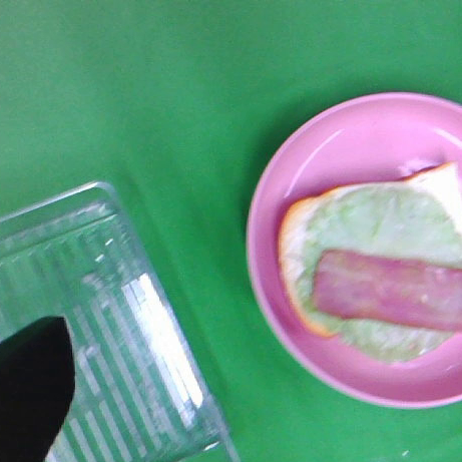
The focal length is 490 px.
You're looking through the wrist camera. How would you move to aim straight at the plate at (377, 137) (inches)? No need to be exact. Return JSON. Positive means right and up.
=> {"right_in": 3, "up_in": 0}
What is the current distance between the fingertips and the bread slice at (437, 182) (inches)? No need to be exact. Return JSON.
=> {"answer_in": 10}
For this image, determine the depth of the pink-red bacon strip. [inches] No need to be exact. Return JSON.
=> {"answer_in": 13}
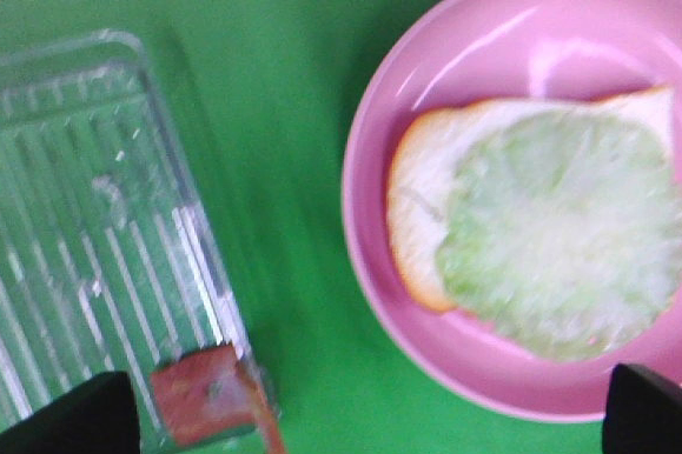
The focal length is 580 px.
You're looking through the wrist camera. How would you move to aim straight at the plate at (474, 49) (inches)? No need to be exact. Return JSON. Count right and up as positive.
=> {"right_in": 2, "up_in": 3}
What is the current distance between the fingertips and the bread slice (inches)? No need to be exact. Return JSON.
=> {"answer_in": 6}
For this image, determine the depth of the plate. [inches] No need to be exact. Return JSON.
=> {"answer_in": 10}
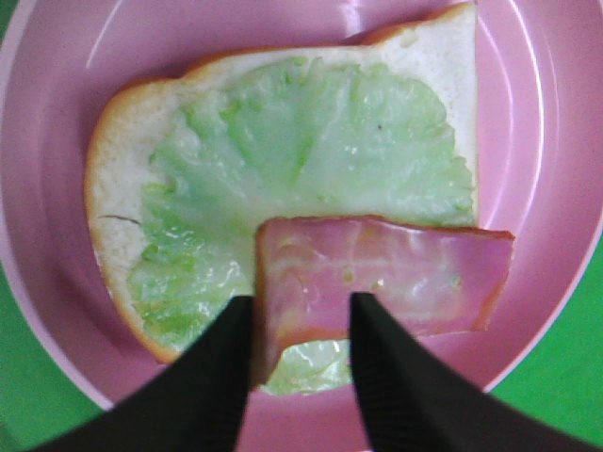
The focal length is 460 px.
What is the current distance between the fingertips and the pink-red bacon strip (inches)? No need to be exact. Return JSON.
=> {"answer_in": 2}
For this image, determine the depth of the plate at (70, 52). [inches] No need to be exact. Return JSON.
=> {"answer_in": 5}
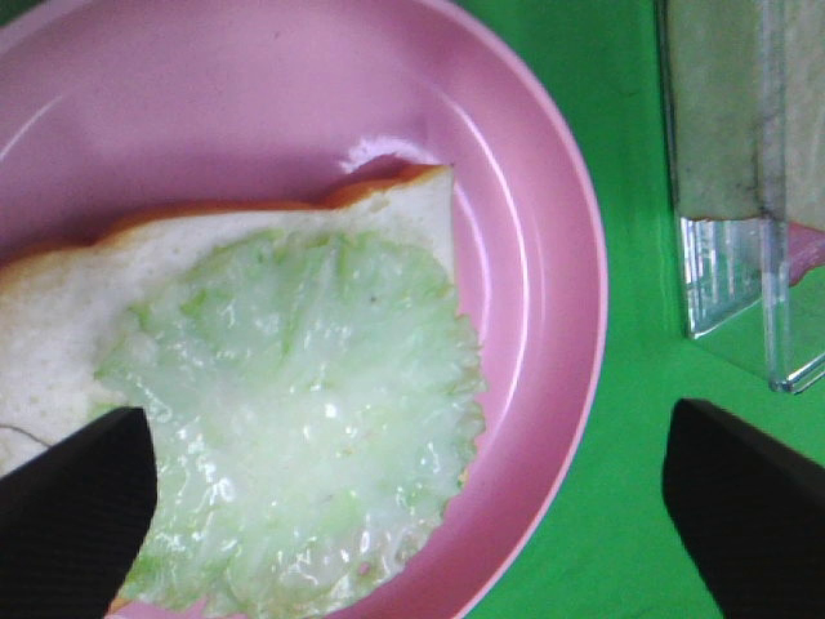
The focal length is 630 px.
What is the current distance between the fingertips and the plate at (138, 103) (inches)? No need to be exact. Return JSON.
=> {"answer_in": 4}
For this image, determine the depth of the bread slice at (65, 295). [inches] No need to be exact. Return JSON.
=> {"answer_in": 6}
